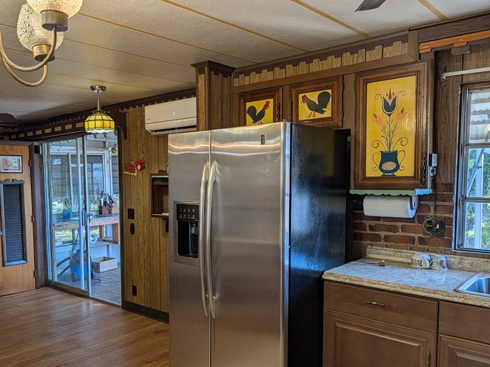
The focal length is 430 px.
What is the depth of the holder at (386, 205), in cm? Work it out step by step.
Edges: (362, 205), (417, 207)
True size ≈ 33.9 cm
Size in the image = √((417 − 362)² + (207 − 205)²) = 55 px
Depth = focal length × true size / size in the image = 430 × 33.9 / 55 = 265.0 cm
